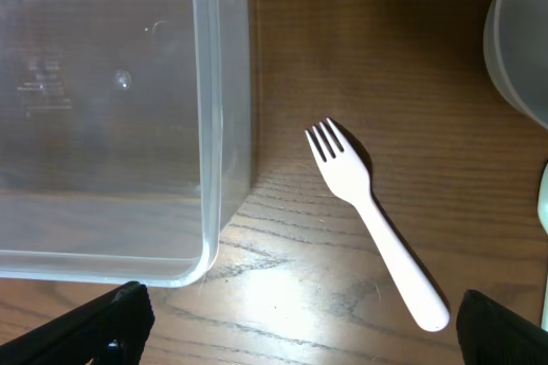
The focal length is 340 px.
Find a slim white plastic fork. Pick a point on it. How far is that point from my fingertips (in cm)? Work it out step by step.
Where the fingertips would meet: at (298, 315), depth ≈ 9.5 cm
Slim white plastic fork: at (343, 169), depth ≈ 21.5 cm
Forward = object depth - fingertip depth = 21.5 - 9.5 = 12.0 cm
Right of the fingertips ≈ 2.7 cm
Down from the fingertips ≈ -4.7 cm
Total distance = √(forward² + right² + down²) = √(12.0² + 2.7² + (-4.7)²) = 13.2 cm
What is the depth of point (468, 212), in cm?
21.6
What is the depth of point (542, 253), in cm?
21.5
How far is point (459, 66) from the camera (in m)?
0.200
